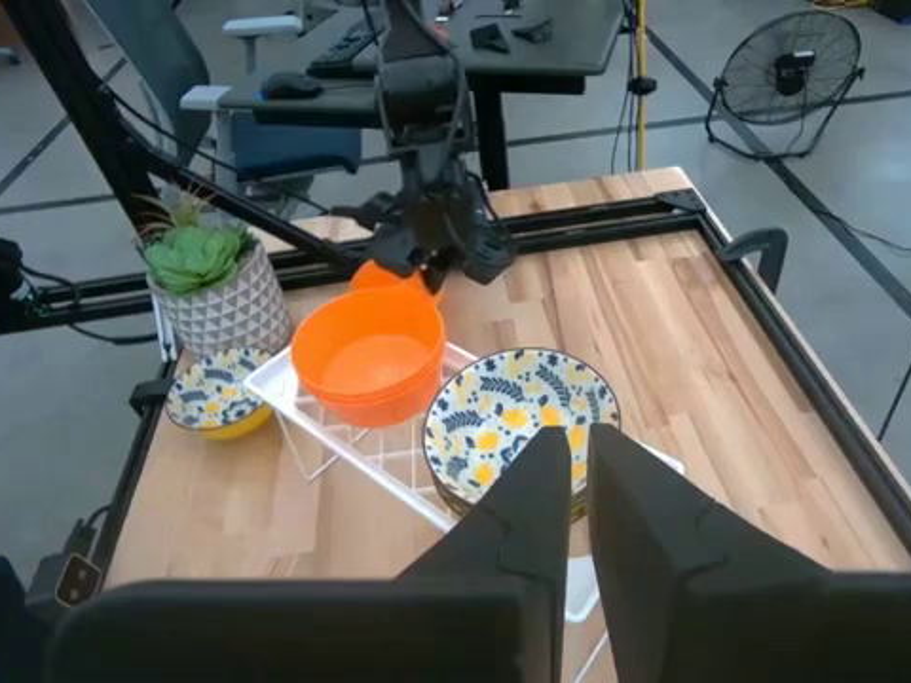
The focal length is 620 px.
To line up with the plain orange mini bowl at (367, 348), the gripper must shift left.
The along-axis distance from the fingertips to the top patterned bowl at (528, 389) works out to thirty centimetres.
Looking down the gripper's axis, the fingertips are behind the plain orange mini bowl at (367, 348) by thirty-nine centimetres.
